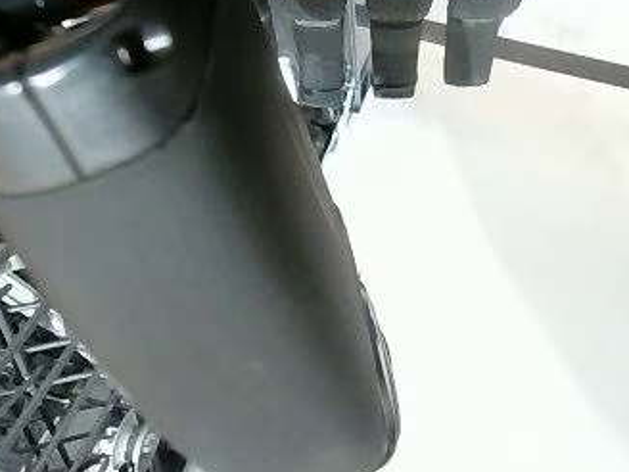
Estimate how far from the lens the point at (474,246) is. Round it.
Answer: approx. 19 inches
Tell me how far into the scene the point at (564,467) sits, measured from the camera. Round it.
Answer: approx. 13 inches
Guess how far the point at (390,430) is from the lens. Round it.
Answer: approx. 4 inches
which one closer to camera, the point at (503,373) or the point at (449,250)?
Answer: the point at (503,373)
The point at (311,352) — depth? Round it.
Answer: approx. 3 inches
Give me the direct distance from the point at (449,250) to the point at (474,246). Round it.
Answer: approx. 1 inch
